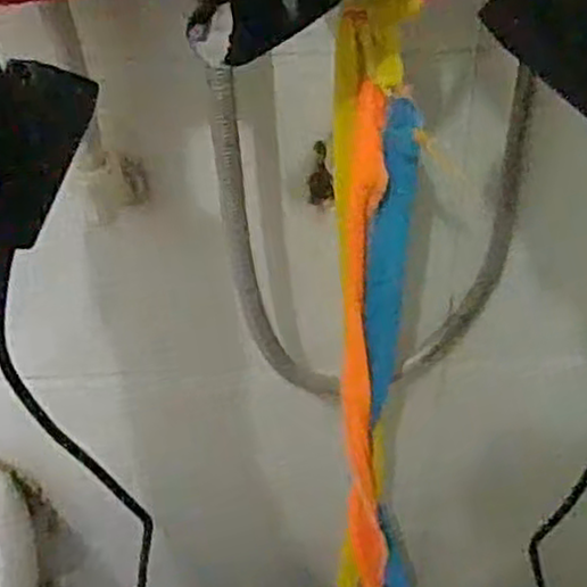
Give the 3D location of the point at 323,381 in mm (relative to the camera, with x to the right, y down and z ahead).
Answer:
(23, 63, 609)

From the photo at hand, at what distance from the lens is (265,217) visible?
0.56 m

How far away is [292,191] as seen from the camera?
0.53 m

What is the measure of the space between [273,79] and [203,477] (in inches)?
18.48

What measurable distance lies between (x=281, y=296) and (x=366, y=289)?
14.1cm

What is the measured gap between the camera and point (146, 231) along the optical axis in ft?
1.86

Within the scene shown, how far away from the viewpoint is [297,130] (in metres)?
0.50

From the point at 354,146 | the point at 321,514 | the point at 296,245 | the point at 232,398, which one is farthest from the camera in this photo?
the point at 321,514

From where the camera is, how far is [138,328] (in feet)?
2.16

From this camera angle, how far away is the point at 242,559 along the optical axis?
3.102 ft

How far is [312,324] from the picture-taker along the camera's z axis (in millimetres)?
638

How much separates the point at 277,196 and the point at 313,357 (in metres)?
0.17

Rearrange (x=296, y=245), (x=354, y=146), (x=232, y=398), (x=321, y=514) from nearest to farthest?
(x=354, y=146)
(x=296, y=245)
(x=232, y=398)
(x=321, y=514)

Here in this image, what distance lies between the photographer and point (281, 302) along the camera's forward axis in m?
0.62

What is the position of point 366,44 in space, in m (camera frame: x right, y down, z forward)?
(0.033, -0.112, 0.361)

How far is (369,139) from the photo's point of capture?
1.305 ft

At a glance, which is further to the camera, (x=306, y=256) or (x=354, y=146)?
(x=306, y=256)

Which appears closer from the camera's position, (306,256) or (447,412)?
(306,256)

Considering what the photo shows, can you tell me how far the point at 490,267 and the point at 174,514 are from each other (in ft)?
1.52

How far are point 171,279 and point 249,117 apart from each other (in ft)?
0.55

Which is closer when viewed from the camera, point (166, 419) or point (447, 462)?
point (166, 419)

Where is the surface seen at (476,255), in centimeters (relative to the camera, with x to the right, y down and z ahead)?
(13.0, -2.7, 57.4)
